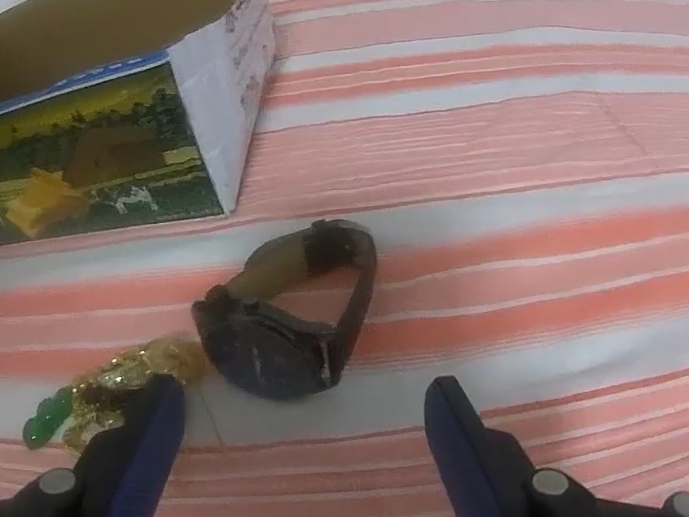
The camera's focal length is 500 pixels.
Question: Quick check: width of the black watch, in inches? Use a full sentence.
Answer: The width across the black watch works out to 2.3 inches.

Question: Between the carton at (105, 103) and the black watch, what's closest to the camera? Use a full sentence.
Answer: In the comparison between the carton at (105, 103) and the black watch, the closer to the camera is the black watch.

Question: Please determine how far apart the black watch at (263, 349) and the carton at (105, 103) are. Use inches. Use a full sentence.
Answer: The black watch at (263, 349) and the carton at (105, 103) sit about 4.6 inches from each other.

